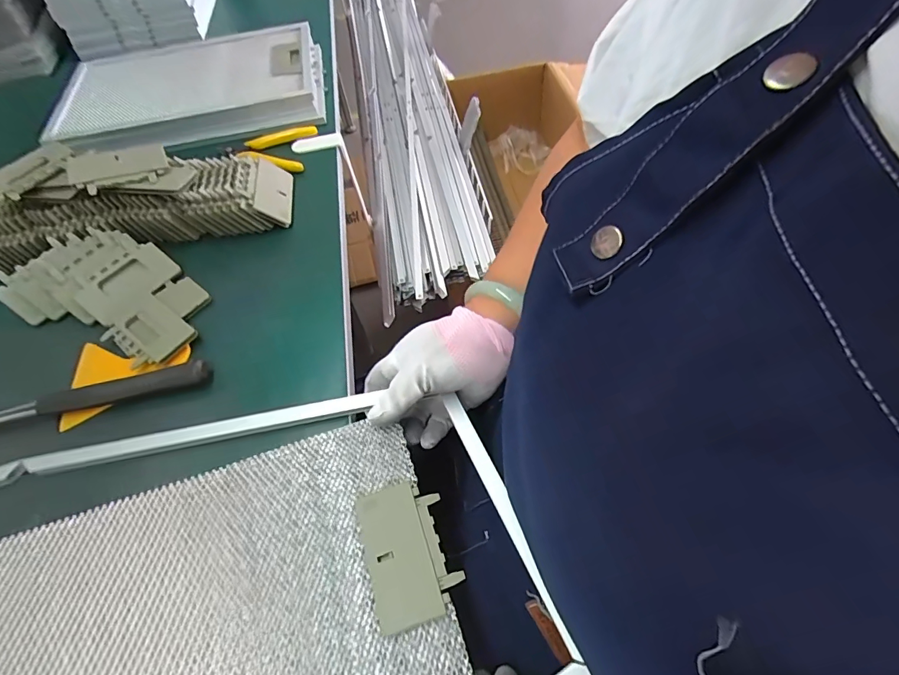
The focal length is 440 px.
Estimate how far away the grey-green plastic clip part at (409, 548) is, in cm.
29.4
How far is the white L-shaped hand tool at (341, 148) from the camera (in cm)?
60.6
